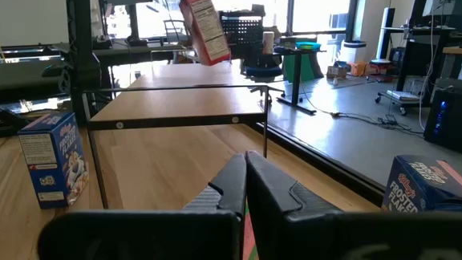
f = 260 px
Prompt: Which way, left or right, is the correct direction to pan the camera to centre the box at (50, 140)?
Response: left

Prompt: Which side of the box at (50, 140) do I nudge, left or right, so it ends up farther from the middle of the image?
Response: right

